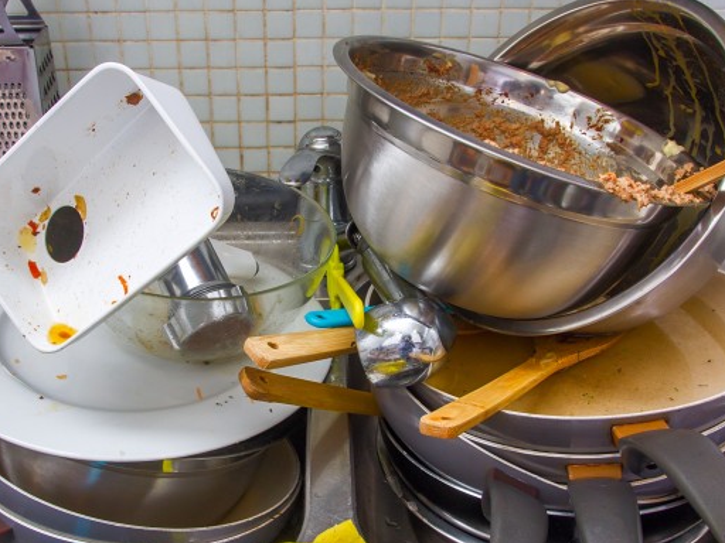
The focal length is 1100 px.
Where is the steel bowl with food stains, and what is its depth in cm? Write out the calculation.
Pixel: (496, 178)
Endpoints: (344, 115), (652, 242)
Apparent size = sqrt((652 - 344)^2 + (242 - 115)^2) = 333 px
Actual size ≈ 23.1 cm
Distance from the camera = focal length * actual size / apparent size = 1100 * 23.1 / 333 = 76.3 cm
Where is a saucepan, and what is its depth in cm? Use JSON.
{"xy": [17, 514], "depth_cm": 82.6}
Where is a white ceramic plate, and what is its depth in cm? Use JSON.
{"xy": [92, 390], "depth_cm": 87.6}
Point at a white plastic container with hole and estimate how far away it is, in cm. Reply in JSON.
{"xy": [94, 205], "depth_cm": 82.3}
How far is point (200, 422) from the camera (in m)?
0.840
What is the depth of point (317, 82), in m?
1.082
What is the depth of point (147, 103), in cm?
81.3
